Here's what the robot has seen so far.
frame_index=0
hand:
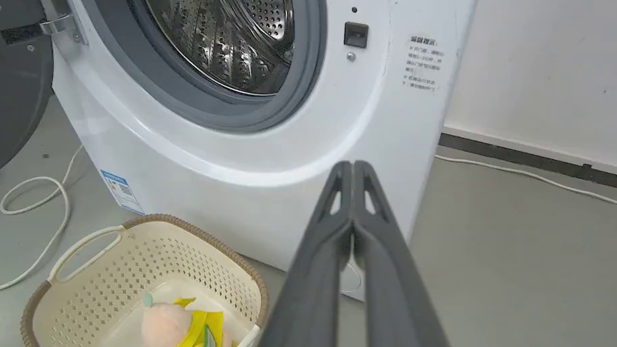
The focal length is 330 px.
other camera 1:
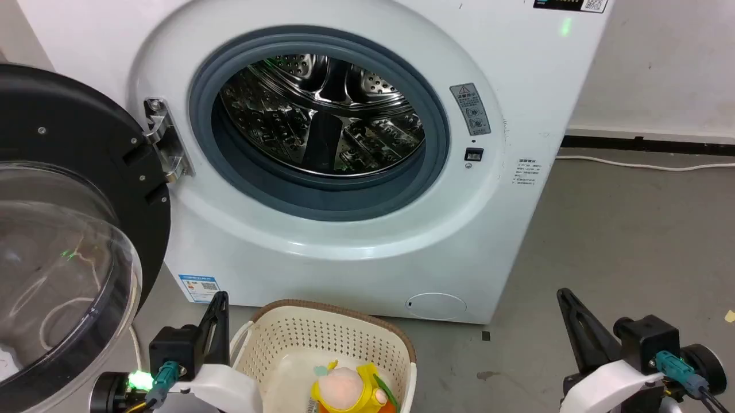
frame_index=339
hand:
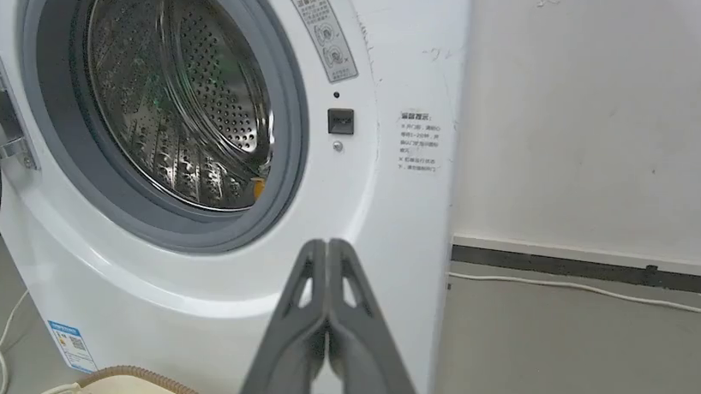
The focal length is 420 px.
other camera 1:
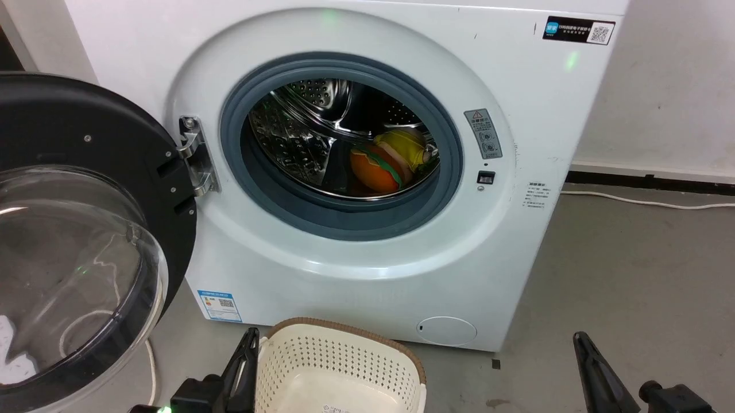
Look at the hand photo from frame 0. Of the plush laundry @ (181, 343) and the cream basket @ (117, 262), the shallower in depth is the plush laundry.
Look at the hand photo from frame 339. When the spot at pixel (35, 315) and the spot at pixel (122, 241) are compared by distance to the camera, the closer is the spot at pixel (122, 241).
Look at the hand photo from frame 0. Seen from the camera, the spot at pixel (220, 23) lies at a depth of 48 centimeters.
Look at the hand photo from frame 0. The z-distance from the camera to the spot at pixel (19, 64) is 44 centimeters.
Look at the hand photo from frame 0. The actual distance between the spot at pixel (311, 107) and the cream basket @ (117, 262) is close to 44 centimeters.
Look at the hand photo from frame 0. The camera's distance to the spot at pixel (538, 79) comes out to 69 centimeters.
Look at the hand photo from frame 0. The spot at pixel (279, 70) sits 47 centimeters from the camera.
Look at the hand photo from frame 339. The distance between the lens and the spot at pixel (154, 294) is 52 centimeters.
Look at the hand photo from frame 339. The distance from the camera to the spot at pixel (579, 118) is 79 centimeters.
